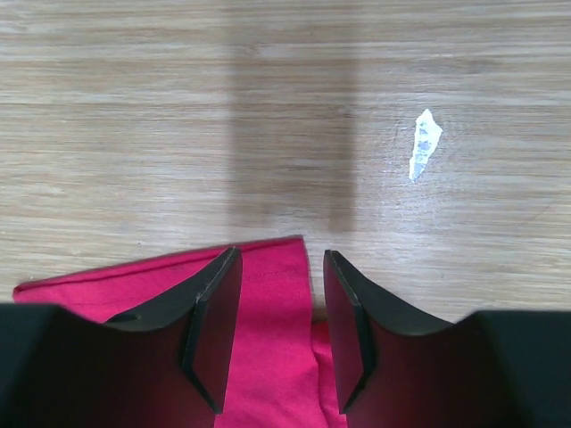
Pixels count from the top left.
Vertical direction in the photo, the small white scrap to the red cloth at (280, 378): down.
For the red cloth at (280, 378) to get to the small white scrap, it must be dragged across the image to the right.
